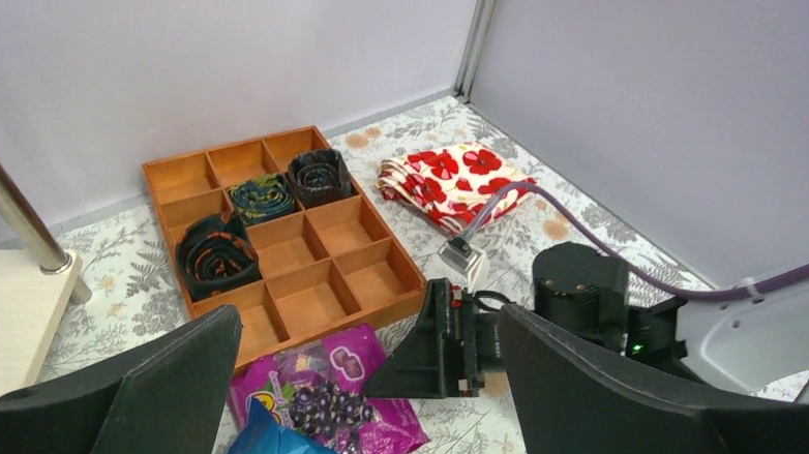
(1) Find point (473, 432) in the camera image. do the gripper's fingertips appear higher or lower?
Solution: higher
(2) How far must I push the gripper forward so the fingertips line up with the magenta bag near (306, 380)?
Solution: ~9.5 centimetres
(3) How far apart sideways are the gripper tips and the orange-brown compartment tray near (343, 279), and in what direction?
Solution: left by 3.8 centimetres
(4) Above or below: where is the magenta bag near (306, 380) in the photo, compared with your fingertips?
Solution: below
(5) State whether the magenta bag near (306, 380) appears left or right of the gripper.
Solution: left
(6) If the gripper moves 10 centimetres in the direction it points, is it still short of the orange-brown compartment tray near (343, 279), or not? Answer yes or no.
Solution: yes
